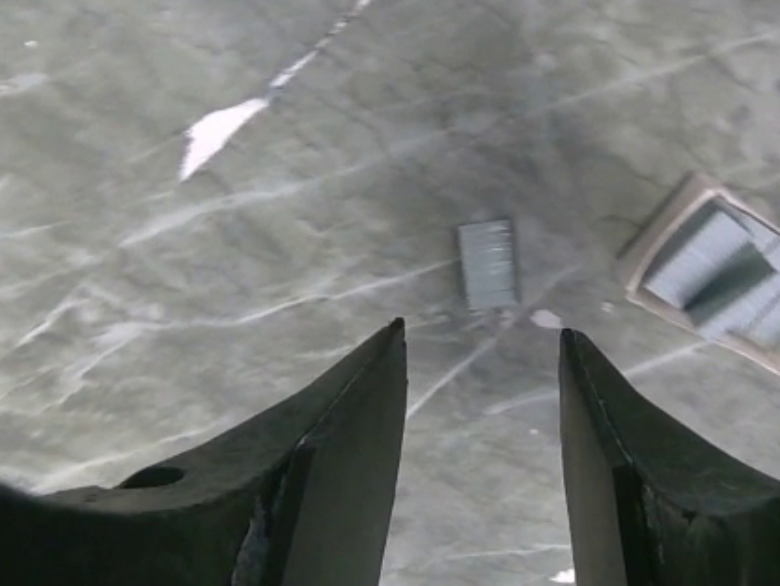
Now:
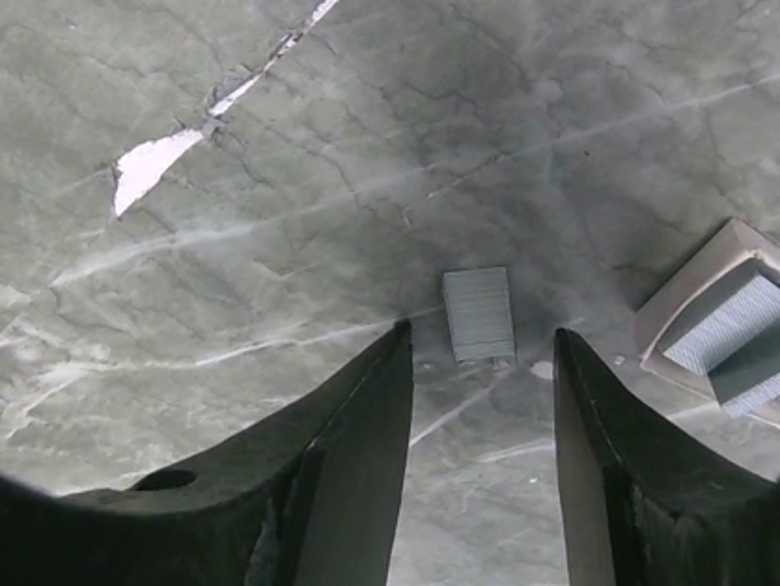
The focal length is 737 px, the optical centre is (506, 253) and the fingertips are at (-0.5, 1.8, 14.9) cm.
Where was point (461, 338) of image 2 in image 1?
[472, 287]
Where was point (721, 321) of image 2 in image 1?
[693, 256]
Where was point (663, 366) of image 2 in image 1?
[647, 299]
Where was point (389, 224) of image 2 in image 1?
[414, 182]
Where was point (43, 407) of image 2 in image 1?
[97, 370]
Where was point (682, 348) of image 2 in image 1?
[662, 282]
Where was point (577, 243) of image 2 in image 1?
[570, 196]
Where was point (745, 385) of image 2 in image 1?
[716, 311]
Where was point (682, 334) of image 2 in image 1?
[661, 269]
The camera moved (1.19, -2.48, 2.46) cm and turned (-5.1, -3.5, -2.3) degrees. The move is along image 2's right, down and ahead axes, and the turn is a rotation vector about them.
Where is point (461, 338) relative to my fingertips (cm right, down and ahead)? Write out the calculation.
Match in image 1: (472, 287)
Lens distortion: small
With the camera's turn undone = (472, 287) rotated by (5.1, 3.5, 2.3) degrees = (517, 221)
Parallax in y = 221 − 338 = -117 px
Pixels from centre = 221 − 253 = -32 px
Depth = (focal length × move down − pixels from centre × move ahead) ÷ parallax = (737 × (-2.48) − (-32) × 2.46) ÷ (-117) = (-1827.76 − (-78.72)) ÷ (-117) = -1749.04 ÷ (-117) = 14.9 cm
Right of the camera = (x − centre x) × depth ÷ focal length = (461 − 506) × 14.9 ÷ 737 = -0.9 cm
Down from the camera = (y − centre y) × depth ÷ focal length = (338 − 253) × 14.9 ÷ 737 = 1.7 cm
Offset = (right, down, depth) − fingertips = (-0.9, 1.7, 14.9) − (-0.5, 1.8, 14.9) = (-0.4, -0.1, 0.0) cm
Would closing now pinch that exact spot? yes
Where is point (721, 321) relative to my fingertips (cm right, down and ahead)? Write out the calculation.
Match in image 1: (693, 256)
Lens distortion: small
With the camera's turn undone = (693, 256) rotated by (5.1, 3.5, 2.3) degrees = (743, 198)
Parallax in y = 198 − 321 = -123 px
Pixels from centre = 198 − 253 = -55 px
Depth = (focal length × move down − pixels from centre × move ahead) ÷ parallax = (737 × (-2.48) − (-55) × 2.46) ÷ (-123) = (-1827.76 − (-135.3)) ÷ (-123) = -1692.46 ÷ (-123) = 13.8 cm
Right of the camera = (x − centre x) × depth ÷ focal length = (721 − 506) × 13.8 ÷ 737 = 4.0 cm
Down from the camera = (y − centre y) × depth ÷ focal length = (321 − 253) × 13.8 ÷ 737 = 1.3 cm
Offset = (right, down, depth) − fingertips = (4.0, 1.3, 13.8) − (-0.5, 1.8, 14.9) = (4.5, -0.5, -1.1) cm
Would closing now pinch that exact spot? maybe
